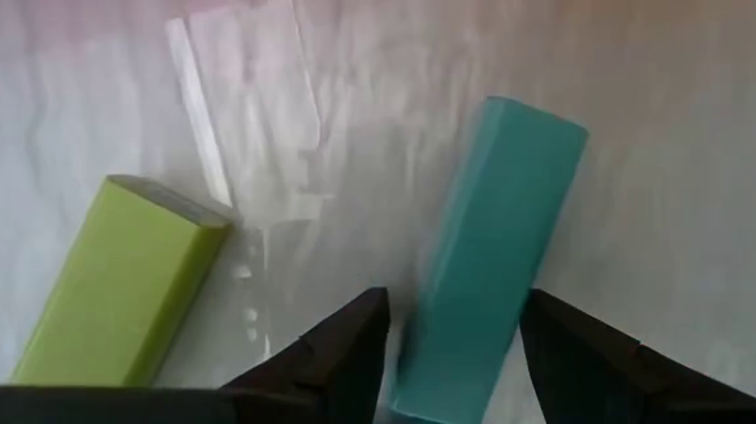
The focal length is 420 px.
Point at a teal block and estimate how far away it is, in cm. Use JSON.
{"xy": [515, 174], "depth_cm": 9.1}
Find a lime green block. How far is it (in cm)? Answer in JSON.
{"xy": [151, 236], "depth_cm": 8.8}
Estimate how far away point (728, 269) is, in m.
0.12
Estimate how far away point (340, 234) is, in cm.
10.5
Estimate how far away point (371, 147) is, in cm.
10.2
